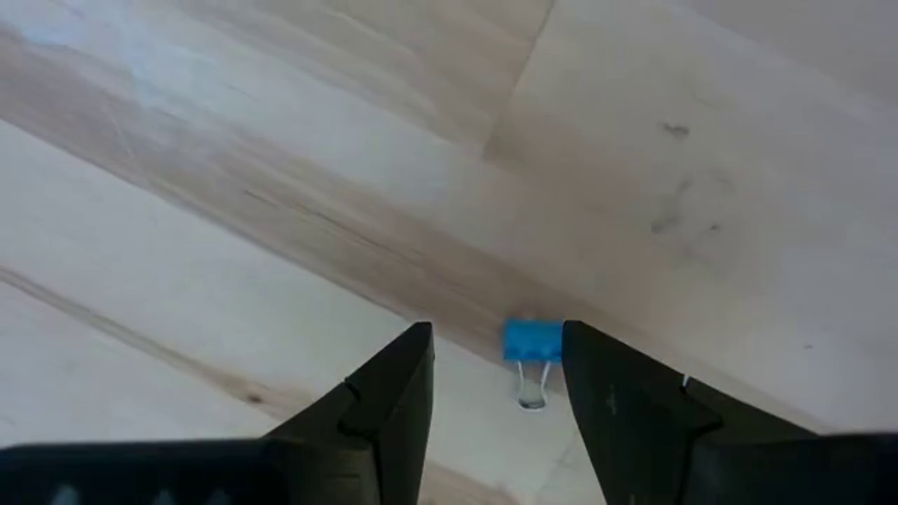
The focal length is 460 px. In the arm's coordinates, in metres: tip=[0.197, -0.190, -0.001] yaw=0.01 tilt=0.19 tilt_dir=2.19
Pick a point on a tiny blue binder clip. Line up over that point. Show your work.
Tiny blue binder clip: pixel (531, 344)
Going straight down, the gripper lands at: (495, 322)
Gap right in the image ≈ 0.009 m
Gap up in the image ≈ -0.005 m
Image right, in the arm's axes = (cos(yaw), sin(yaw)) = (cos(0.01), sin(0.01)) = (1.000, 0.010)
Image up, in the arm's axes = (-sin(yaw), cos(yaw)) = (-0.010, 1.000)
Move = gap right × image right + gap up × image up = 0.009 × (1.000, 0.010) + (-0.005) × (-0.010, 1.000) = (0.009, -0.005) m
New position = tip + move = (0.197, -0.190) + (0.009, -0.005) = (0.206, -0.195) m
Length of the move = √(0.009² + (-0.005)²) = 0.010 m
Lined up to begin with (within 0.02 m)? 0.010 < 0.02, so yes
